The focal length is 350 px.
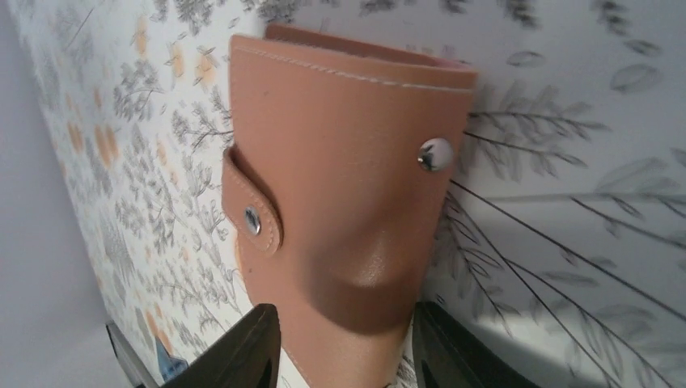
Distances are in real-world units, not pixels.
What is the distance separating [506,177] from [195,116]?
145 millimetres

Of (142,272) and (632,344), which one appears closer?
(632,344)

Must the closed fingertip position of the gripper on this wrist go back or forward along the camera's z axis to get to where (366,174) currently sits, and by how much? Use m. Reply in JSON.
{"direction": "back", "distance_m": 0.023}

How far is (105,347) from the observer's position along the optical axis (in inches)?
26.99

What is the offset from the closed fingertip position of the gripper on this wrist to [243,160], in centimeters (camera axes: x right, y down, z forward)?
(-3.4, -4.6, 1.6)

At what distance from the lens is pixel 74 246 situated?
62.2 cm

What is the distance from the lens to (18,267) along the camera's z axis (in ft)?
1.884

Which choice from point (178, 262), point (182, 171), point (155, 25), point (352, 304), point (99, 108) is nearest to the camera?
point (352, 304)

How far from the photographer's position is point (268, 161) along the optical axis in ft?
0.323

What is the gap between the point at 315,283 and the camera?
0.308ft

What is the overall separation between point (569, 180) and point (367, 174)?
0.123 feet

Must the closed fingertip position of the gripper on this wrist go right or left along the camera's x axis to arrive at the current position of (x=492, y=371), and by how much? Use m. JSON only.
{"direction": "right", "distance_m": 0.023}

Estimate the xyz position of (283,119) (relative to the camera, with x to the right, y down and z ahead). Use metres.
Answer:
(-0.015, -0.020, 0.088)

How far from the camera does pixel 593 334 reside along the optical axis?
0.067m

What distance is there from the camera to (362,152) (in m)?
0.071

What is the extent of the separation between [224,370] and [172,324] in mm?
293

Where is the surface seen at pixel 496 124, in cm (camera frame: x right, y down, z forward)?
(3.1, -1.5, 7.0)

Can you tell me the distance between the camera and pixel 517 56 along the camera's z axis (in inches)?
2.51

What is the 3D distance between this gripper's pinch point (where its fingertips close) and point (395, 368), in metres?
0.024

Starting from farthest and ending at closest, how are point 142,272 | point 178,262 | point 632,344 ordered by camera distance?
point 142,272 → point 178,262 → point 632,344

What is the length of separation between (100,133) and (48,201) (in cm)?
40.1

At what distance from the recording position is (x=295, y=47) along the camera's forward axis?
0.080 m

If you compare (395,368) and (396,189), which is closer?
(396,189)

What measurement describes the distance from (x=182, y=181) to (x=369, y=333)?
15.5 cm

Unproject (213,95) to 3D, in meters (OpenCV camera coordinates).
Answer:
(-0.056, -0.043, 0.148)

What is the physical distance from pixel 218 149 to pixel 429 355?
124mm

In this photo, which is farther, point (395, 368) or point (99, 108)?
point (99, 108)
